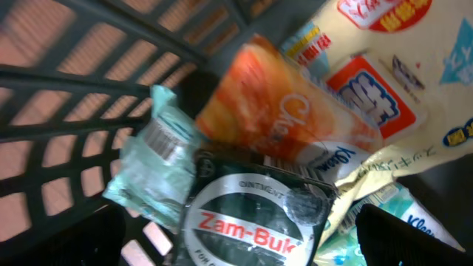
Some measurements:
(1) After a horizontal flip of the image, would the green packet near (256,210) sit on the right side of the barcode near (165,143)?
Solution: No.
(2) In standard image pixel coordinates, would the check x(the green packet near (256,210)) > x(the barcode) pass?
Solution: Yes.
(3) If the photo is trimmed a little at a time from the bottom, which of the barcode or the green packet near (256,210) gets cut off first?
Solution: The green packet.
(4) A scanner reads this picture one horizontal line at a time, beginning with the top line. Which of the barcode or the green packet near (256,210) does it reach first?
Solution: The barcode.
